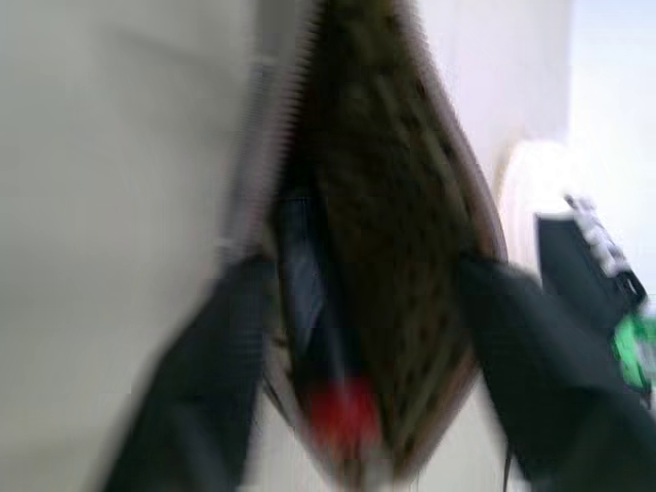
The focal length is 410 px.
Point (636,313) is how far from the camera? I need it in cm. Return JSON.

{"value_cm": 33.9}

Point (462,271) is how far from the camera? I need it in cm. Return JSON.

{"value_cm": 9.4}

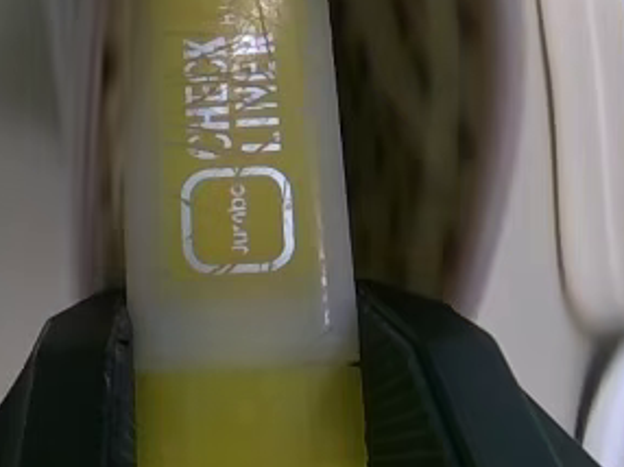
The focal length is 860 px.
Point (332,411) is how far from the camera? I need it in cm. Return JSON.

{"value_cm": 9.2}

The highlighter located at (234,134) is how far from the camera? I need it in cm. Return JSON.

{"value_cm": 9.6}

